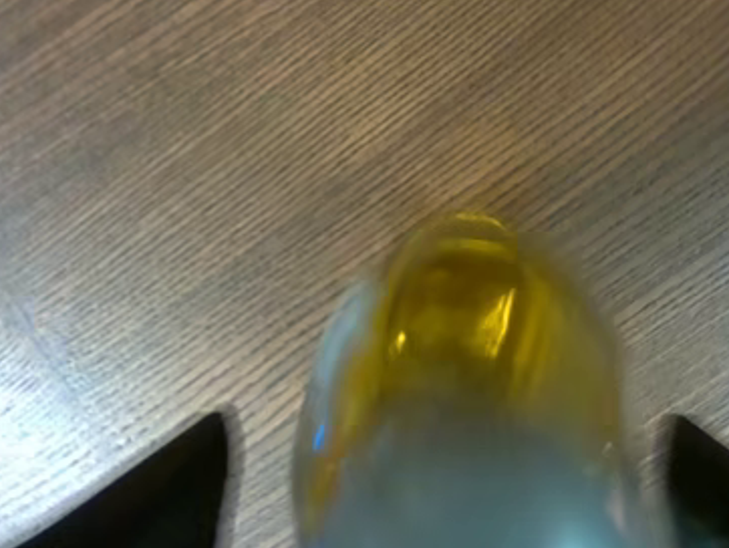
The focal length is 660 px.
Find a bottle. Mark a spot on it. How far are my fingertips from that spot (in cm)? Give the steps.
Where the fingertips would meet: pixel (445, 445), depth ≈ 9.5 cm
Bottle: pixel (460, 462), depth ≈ 20.4 cm
Forward = object depth − fingertip depth = 20.4 − 9.5 = 10.9 cm
Right of the fingertips ≈ 0.4 cm
Down from the fingertips ≈ 4.6 cm
Straight-line distance = √(forward² + right² + down²) = √(10.9² + 0.4² + 4.6²) = 11.8 cm
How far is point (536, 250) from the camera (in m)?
0.209
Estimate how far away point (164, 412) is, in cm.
20.7
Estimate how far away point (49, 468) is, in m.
0.207
